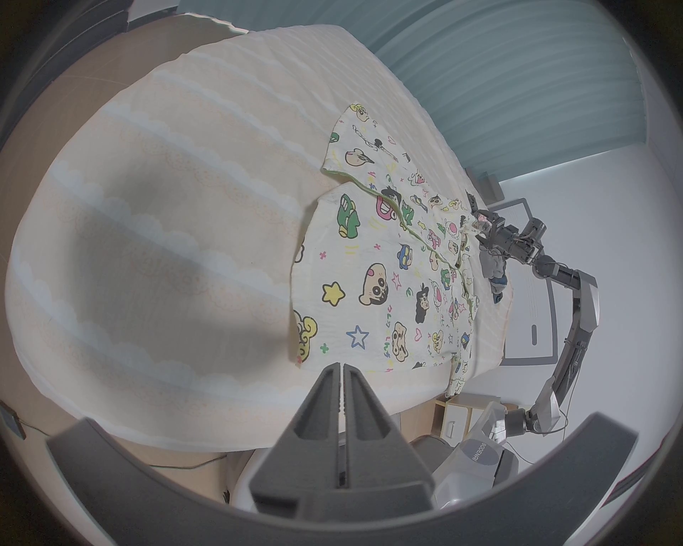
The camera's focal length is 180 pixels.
How far from the spot at x=440, y=294 is the spot at x=381, y=113, in mm? Roughly is fine.
=> 449 millimetres
Tell me: the spot at x=381, y=113 or the spot at x=493, y=304, which is nearer the camera?
=> the spot at x=381, y=113
how far the spot at x=191, y=301 from the spot at x=200, y=417
I need it in mm. Roughly is fine.
=> 79 millimetres
Which would the camera see as farther away: the spot at x=258, y=129 or the spot at x=200, y=417?
=> the spot at x=258, y=129
Taking depth into account, what's the distance between the spot at x=493, y=304 and the spot at x=258, y=129, in mm? Roughly is fine.
=> 1253 millimetres
Let me know the depth of the spot at x=191, y=301. I need it in mm. Roughly is fine.
=> 97 millimetres
What's the depth of the spot at x=292, y=362 in this frame, in mm? Roughly is fine.
=> 132 millimetres
